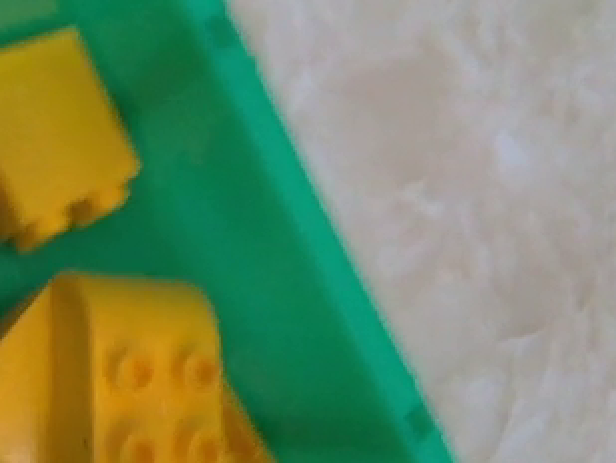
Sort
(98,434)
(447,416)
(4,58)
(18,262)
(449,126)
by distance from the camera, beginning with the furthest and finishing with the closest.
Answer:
(449,126), (447,416), (18,262), (4,58), (98,434)

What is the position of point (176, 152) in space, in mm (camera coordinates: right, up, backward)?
(-30, 18, -177)

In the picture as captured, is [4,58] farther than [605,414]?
No

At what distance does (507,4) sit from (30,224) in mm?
225

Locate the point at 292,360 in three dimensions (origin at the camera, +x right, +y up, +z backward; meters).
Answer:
(-0.004, -0.029, -0.179)

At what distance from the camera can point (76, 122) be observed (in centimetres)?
18.0

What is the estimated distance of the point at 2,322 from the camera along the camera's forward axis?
174 mm

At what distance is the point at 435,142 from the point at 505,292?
0.060 metres

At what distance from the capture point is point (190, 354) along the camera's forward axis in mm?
168

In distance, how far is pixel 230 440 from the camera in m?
0.199

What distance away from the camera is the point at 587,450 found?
11.84 inches

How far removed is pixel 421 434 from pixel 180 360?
0.052 meters

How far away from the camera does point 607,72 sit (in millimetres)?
350

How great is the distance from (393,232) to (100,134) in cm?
12.0

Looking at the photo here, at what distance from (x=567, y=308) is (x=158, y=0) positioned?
0.213 m

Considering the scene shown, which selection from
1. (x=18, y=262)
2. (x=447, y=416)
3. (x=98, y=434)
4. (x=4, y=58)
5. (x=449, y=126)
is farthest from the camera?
(x=449, y=126)

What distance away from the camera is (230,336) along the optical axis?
0.642ft

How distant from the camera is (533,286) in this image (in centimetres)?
30.2

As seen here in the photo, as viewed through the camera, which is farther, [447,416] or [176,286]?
[447,416]

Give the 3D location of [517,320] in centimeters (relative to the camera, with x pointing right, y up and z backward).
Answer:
(7.5, -3.2, -29.4)

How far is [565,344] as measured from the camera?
305 mm

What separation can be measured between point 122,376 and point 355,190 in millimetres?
129

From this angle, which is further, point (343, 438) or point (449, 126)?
point (449, 126)
